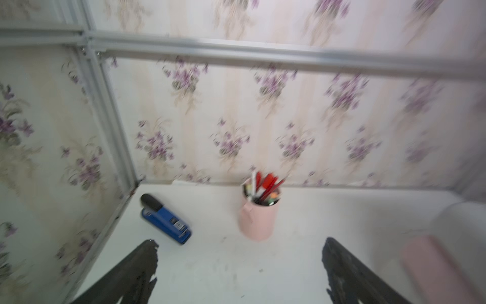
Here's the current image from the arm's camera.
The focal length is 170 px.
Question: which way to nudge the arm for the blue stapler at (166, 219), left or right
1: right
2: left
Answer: 2

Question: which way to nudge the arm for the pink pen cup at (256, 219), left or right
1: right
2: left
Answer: 1

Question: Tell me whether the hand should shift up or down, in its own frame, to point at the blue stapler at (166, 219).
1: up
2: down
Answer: 2

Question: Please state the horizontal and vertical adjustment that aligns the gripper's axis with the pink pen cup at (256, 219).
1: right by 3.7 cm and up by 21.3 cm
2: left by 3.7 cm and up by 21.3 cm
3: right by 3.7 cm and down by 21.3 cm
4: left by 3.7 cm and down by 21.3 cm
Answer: 3

